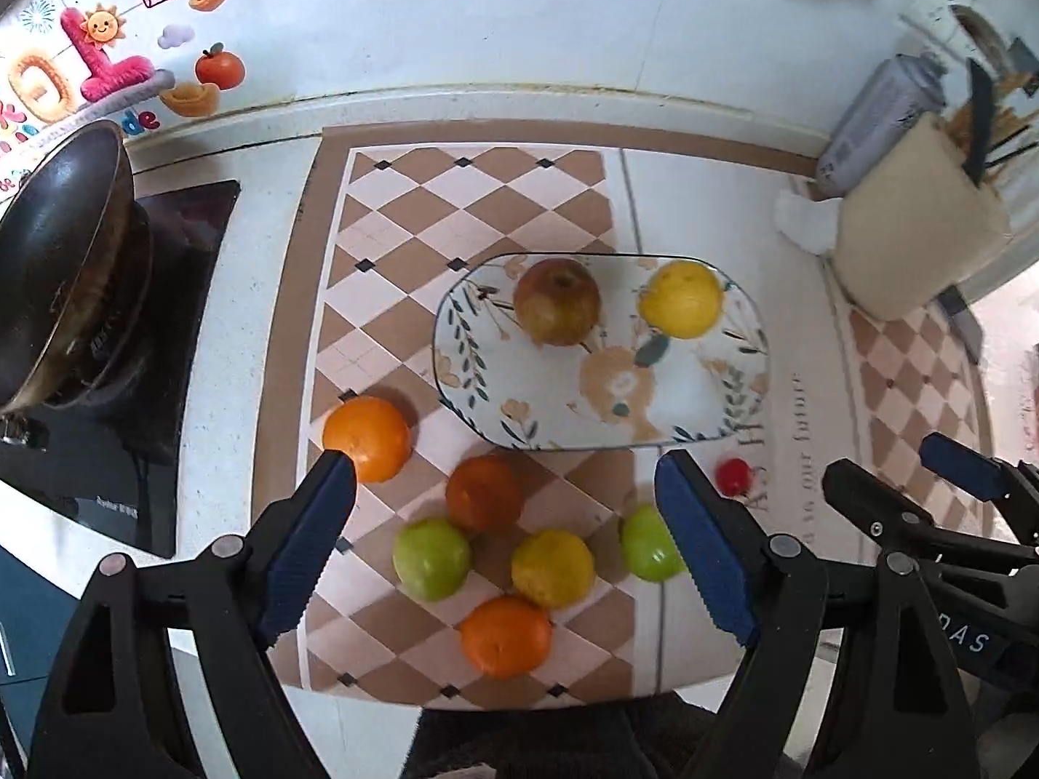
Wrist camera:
**If the black stove located at <166, 304> were slid straight up to the top edge of the photo, would it still be in the right half?**
no

**Would the brown-red apple located at <556, 302> have to move rightward in the image to sit directly above or below the black stove located at <166, 304>?**
no

